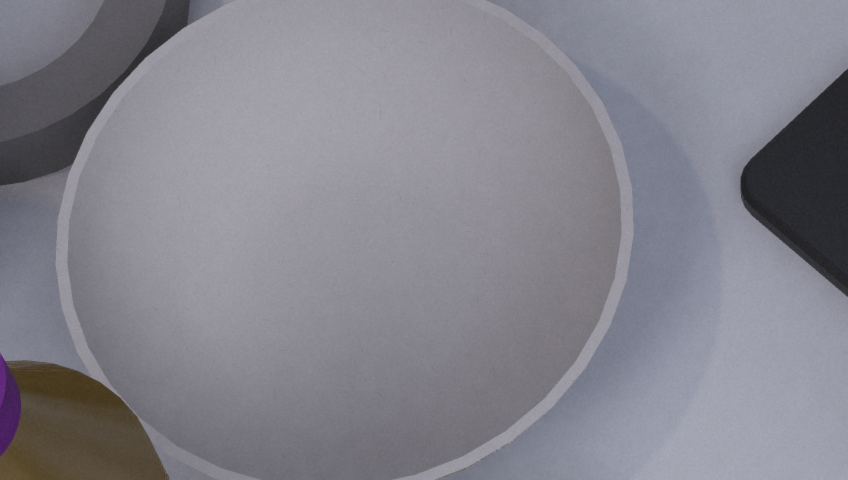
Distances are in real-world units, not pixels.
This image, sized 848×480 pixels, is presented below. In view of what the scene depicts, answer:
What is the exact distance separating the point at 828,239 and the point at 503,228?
0.278 feet

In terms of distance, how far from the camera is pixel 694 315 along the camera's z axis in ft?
2.76

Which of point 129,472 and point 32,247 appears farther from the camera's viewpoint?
point 32,247

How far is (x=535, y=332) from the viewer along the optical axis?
83.3 cm

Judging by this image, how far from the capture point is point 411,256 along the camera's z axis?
33.62 inches

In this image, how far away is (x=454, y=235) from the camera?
85.5 centimetres

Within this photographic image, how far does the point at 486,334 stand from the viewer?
33.13 inches

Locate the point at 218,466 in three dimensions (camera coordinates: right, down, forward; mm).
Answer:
(-50, 55, 796)

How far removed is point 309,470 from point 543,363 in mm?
65

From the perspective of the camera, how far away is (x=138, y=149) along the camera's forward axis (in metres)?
0.85

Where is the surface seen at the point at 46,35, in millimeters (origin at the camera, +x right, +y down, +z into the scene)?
(-105, -57, 900)

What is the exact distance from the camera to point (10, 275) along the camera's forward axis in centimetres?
86.9

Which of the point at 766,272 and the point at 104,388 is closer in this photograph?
the point at 104,388

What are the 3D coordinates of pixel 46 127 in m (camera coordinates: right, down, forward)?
(-0.100, -0.030, 0.860)

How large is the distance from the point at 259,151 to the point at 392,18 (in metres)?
0.05

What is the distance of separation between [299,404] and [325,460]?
0.02 meters

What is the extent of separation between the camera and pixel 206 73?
857 mm

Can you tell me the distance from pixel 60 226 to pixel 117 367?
0.04 meters

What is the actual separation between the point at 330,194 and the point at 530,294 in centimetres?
6.3

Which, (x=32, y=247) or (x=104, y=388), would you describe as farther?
(x=32, y=247)

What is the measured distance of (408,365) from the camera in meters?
0.84
